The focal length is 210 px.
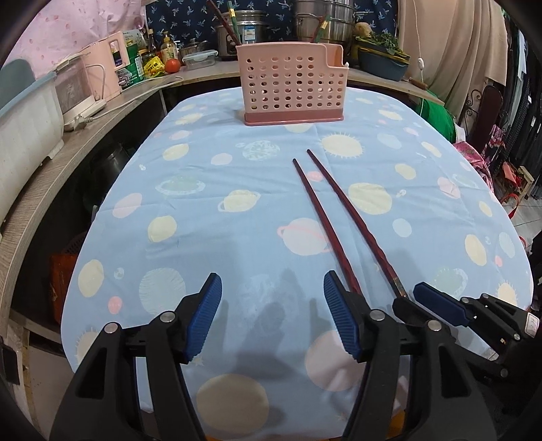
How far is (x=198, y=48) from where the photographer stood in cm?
74.9

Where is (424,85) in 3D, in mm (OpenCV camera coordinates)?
(703, -616, 607)

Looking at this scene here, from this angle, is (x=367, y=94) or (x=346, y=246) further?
(x=367, y=94)

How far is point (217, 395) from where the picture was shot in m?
0.105

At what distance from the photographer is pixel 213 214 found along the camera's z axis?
0.211 m

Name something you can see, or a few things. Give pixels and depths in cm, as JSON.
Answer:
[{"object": "basket", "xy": [291, 85], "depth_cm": 28.4}]

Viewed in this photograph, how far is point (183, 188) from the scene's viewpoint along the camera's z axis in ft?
0.785

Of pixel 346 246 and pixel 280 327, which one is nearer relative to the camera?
pixel 280 327

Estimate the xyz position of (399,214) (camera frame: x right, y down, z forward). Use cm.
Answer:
(14.3, -0.6, 20.2)

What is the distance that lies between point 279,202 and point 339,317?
14.5 cm

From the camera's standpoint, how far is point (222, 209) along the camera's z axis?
21.5 centimetres

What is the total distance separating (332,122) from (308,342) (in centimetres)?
34.0

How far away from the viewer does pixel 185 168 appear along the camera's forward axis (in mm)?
265

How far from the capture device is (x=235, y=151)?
28.4cm

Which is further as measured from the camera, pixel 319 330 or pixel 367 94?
pixel 367 94

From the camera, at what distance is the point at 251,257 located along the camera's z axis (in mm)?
178

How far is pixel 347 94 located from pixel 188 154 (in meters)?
0.443

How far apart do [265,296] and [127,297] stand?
0.130m
